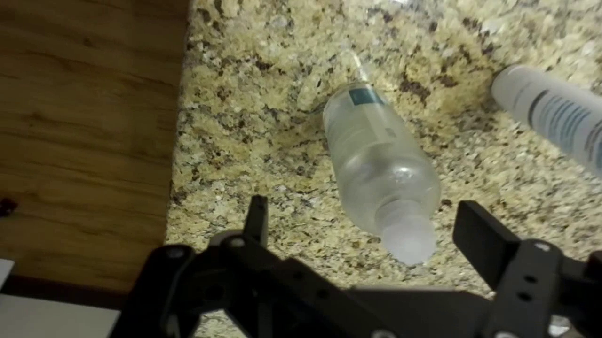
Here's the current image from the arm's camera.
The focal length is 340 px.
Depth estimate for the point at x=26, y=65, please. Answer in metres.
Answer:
The depth is 1.16 metres.
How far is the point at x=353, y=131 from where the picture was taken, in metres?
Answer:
0.22 metres or so.
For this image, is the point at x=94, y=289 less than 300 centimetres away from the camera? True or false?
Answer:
true
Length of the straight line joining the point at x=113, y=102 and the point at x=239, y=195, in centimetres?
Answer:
approx 111 centimetres
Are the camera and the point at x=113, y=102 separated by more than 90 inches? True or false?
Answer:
false
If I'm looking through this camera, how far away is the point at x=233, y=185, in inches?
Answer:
It's about 13 inches away.
